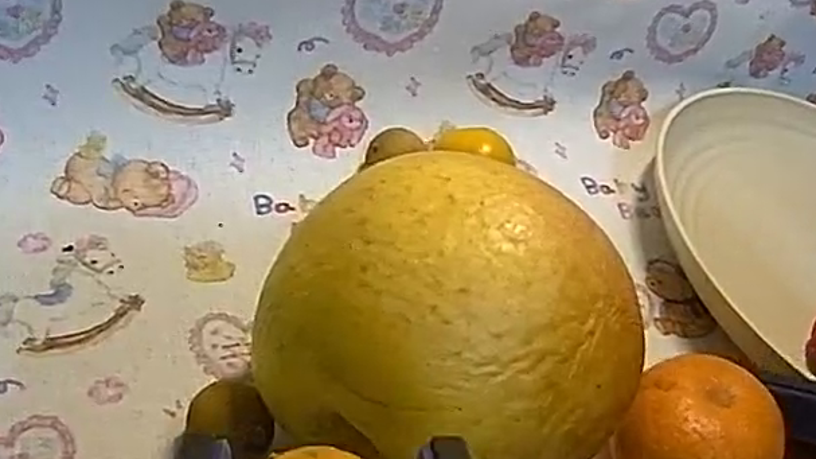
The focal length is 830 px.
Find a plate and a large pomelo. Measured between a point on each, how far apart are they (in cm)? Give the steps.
Plate: pixel (791, 212), depth ≈ 31.5 cm
Large pomelo: pixel (448, 296), depth ≈ 15.5 cm
Offset across the image ≈ 18.3 cm
Depth offset = 31.5 - 15.5 = 16.0 cm
Straight-line distance = √(offset across the image² + depth offset²) = √(18.3² + 16.0²) = 24.3 cm
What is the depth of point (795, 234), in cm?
30.4
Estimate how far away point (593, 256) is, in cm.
16.6
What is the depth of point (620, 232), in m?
0.300
